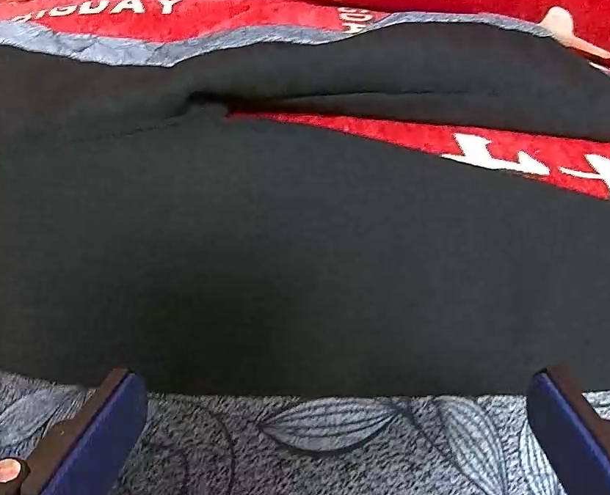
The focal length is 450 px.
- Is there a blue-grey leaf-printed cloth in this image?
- Yes.
